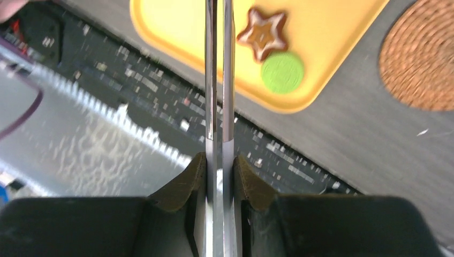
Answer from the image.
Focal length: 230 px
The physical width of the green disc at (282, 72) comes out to 4.3 centimetres.
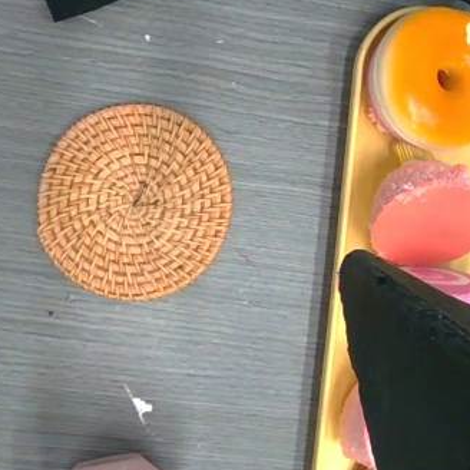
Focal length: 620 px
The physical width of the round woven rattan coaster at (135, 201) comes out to 9.7 centimetres.
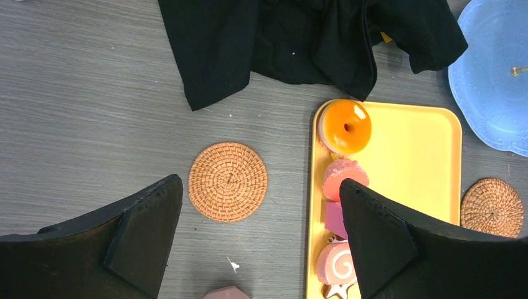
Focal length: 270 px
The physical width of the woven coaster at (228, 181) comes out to 9.7 centimetres.
